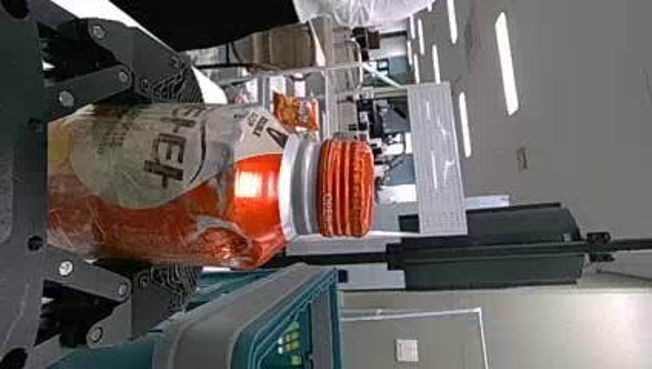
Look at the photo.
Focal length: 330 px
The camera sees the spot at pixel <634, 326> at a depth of 6.0 feet.
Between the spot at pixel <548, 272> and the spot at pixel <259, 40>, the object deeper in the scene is the spot at pixel <259, 40>.
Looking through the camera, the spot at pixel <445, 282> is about 4.7 feet away.
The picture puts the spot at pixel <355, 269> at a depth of 7.2 feet.
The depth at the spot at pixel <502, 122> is 14.3 feet.
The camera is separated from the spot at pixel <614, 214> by 7.8 feet.
